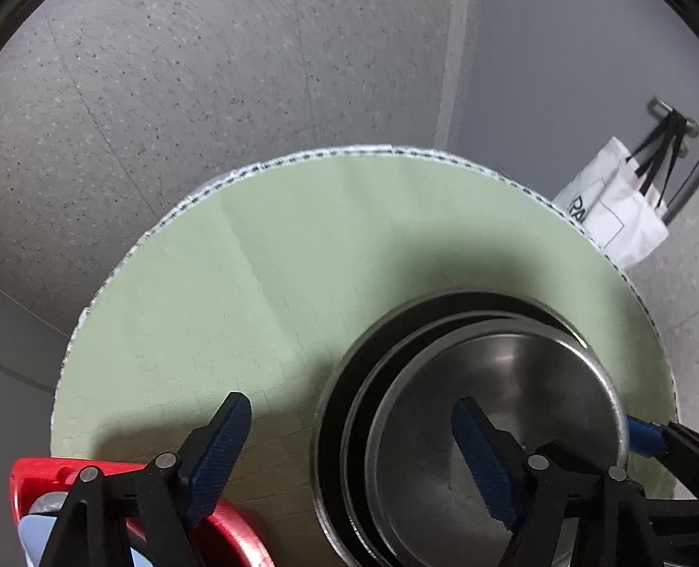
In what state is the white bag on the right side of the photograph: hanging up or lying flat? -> Hanging up
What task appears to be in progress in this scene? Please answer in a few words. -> Handling or sorting kitchenware
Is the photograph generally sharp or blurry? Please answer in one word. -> Sharp
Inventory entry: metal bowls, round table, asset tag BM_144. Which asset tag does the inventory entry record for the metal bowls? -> BM_144
Is the surface at [572, 130] at a shallower depth than the grey speckled floor at [154, 99]? True or false? -> False
